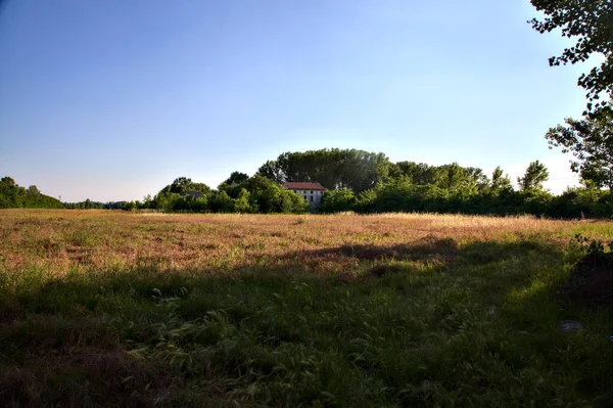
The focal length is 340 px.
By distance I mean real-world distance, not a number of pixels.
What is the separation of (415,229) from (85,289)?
15883 mm

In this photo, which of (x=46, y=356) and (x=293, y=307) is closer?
(x=46, y=356)

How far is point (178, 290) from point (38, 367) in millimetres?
2854

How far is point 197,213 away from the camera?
149 ft

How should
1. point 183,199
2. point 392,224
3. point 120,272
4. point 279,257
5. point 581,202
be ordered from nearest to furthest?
point 120,272 → point 279,257 → point 392,224 → point 581,202 → point 183,199

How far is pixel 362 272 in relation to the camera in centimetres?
752

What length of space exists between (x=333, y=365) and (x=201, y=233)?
13.4m

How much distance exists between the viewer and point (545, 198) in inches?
1302

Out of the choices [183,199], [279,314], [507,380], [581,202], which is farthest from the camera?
[183,199]

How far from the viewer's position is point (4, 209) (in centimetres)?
4744

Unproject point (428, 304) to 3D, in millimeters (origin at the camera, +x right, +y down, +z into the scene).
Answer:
(1864, 1528, 5199)

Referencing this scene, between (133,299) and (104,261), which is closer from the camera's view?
(133,299)

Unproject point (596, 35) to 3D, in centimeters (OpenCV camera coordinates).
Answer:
(523, -304, 615)

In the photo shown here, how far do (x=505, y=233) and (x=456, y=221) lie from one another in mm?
8802

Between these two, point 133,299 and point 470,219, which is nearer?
point 133,299

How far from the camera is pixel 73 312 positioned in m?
4.66

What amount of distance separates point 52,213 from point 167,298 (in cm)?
4207

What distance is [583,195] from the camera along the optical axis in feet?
85.6

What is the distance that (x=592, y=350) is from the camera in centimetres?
351

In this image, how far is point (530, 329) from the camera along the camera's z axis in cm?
435

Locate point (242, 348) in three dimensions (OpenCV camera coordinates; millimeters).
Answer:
(-712, 1606, 3797)

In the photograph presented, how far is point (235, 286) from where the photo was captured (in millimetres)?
6203

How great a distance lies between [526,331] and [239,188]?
171 feet
